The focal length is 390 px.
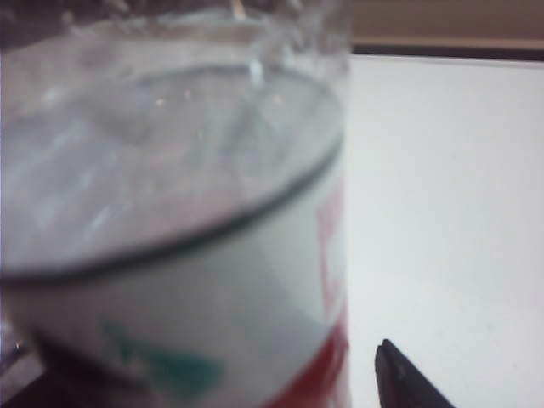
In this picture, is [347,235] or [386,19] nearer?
[347,235]

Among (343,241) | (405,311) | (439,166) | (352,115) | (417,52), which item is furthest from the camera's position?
(417,52)

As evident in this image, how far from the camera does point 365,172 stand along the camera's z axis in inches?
10.70

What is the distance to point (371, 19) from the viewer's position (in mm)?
531

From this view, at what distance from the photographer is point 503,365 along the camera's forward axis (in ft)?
0.49

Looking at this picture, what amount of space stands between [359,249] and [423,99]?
8.42 inches

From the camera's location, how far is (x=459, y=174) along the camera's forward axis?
0.843ft

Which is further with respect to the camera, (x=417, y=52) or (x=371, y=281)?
(x=417, y=52)

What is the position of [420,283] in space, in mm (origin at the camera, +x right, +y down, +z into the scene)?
(69, 39, 187)

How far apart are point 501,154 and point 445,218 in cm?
8.8

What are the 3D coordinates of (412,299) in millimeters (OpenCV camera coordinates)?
(63, 45, 180)

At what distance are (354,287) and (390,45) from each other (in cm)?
42.5

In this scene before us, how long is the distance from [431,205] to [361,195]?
0.04 meters

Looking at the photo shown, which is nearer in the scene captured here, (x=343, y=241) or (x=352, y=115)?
(x=343, y=241)

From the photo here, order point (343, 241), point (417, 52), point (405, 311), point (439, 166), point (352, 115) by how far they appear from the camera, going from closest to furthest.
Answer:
1. point (405, 311)
2. point (343, 241)
3. point (439, 166)
4. point (352, 115)
5. point (417, 52)

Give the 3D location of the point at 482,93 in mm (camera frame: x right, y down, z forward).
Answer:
(189, -101, 357)

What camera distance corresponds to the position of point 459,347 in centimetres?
15.8

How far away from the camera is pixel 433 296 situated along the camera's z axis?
0.18m

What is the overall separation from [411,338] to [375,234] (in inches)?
2.69

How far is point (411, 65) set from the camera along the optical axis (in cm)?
44.1

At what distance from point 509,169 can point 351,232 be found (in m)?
0.12

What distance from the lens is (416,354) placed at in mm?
158

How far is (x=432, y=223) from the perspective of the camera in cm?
22.1
